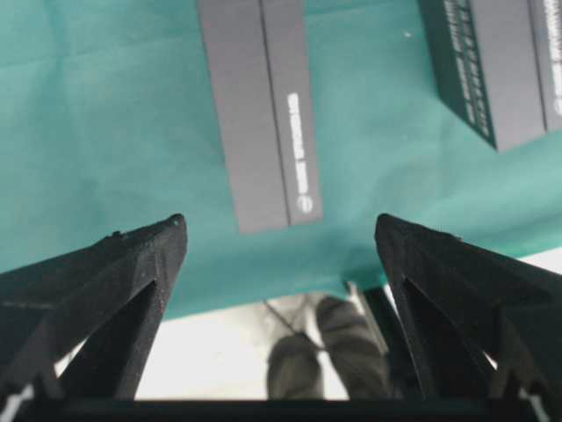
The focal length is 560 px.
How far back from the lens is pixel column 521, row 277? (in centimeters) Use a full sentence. Along the camera's viewing axis, pixel column 521, row 277 is 10.4 centimeters out.
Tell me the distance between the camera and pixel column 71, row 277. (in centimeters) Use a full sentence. By my estimate, pixel column 71, row 277 is 10.9 centimeters from the camera.
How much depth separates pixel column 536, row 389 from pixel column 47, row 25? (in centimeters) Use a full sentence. In this image, pixel column 47, row 25 is behind pixel column 536, row 389 by roughly 25.5 centimeters.
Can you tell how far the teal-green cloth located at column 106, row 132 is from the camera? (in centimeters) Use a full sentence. Measured from the camera, the teal-green cloth located at column 106, row 132 is 38.2 centimeters away.
